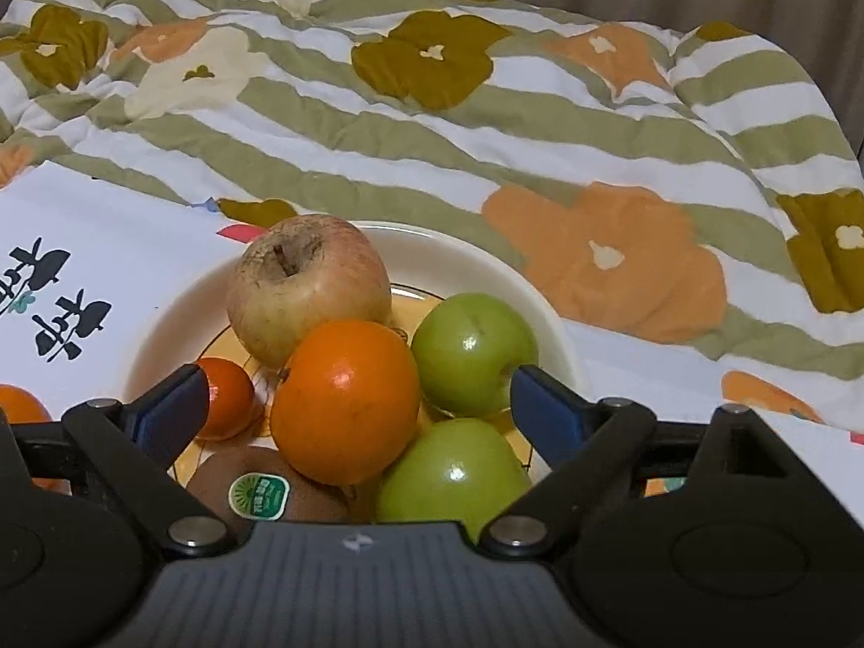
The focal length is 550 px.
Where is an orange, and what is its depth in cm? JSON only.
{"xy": [345, 406], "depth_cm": 16.8}
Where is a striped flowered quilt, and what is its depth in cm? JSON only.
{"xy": [674, 187], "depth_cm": 57.9}
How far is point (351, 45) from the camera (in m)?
0.91
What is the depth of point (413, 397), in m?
0.17
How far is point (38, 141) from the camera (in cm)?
83.4
